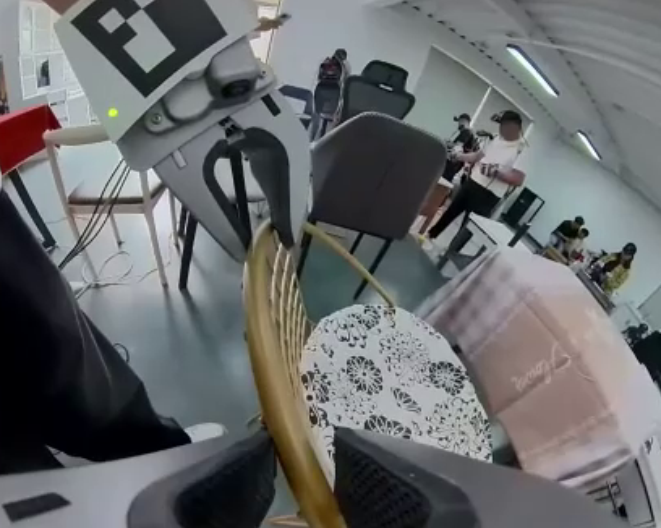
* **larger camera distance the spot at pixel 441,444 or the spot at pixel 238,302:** The spot at pixel 238,302.
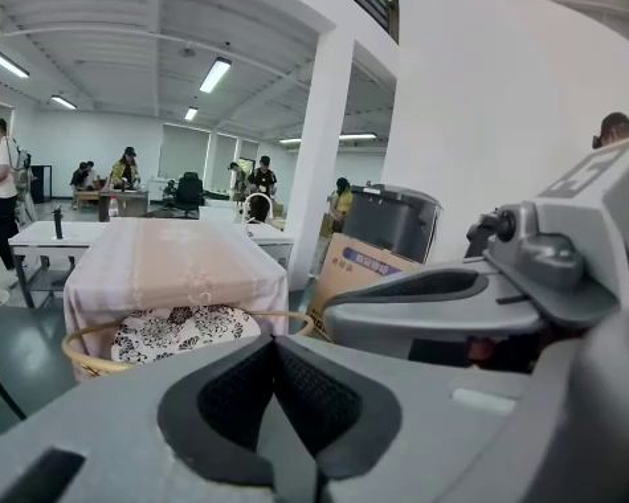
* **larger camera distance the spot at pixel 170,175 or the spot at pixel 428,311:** The spot at pixel 170,175.
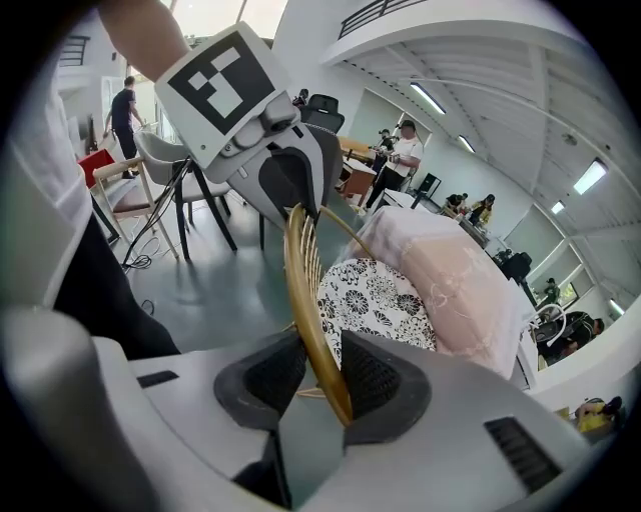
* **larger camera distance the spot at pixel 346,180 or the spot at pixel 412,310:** The spot at pixel 346,180.
